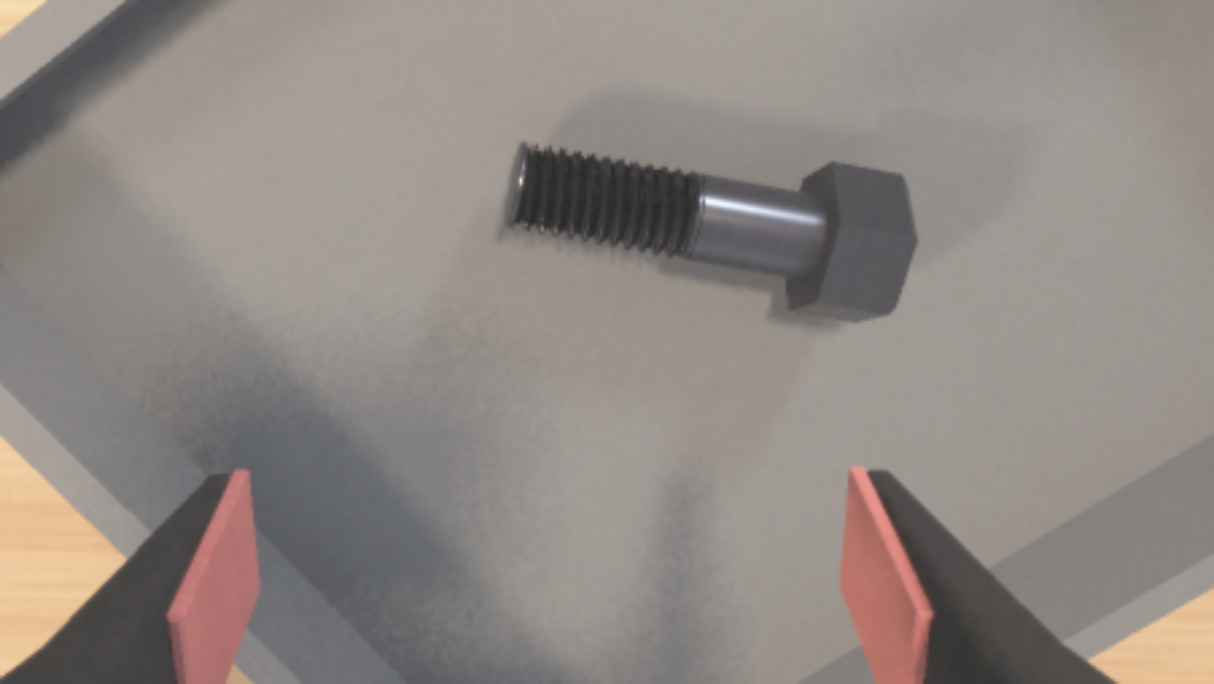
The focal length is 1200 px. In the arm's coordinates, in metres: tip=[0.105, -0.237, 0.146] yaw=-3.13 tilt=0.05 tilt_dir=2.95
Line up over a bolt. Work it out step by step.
Bolt: pixel (736, 224)
Going straight down, the gripper lands at: (526, 271)
Error right in the image ≈ 0.035 m
Error up in the image ≈ 0.016 m
Image right, in the arm's axes = (cos(yaw), sin(yaw)) = (cos(-3.13), sin(-3.13)) = (-1.000, -0.012)
Image up, in the arm's axes = (-sin(yaw), cos(yaw)) = (0.012, -1.000)
Move = error right × image right + error up × image up = 0.035 × (-1.000, -0.012) + 0.016 × (0.012, -1.000) = (-0.035, -0.016) m
Target = tip + move = (0.105, -0.237) + (-0.035, -0.016) = (0.070, -0.253) m
Distance to move = √((-0.035)² + (-0.016)²) = 0.038 m
Lined up already (within 0.02 m)? 0.038 ≥ 0.02, so no
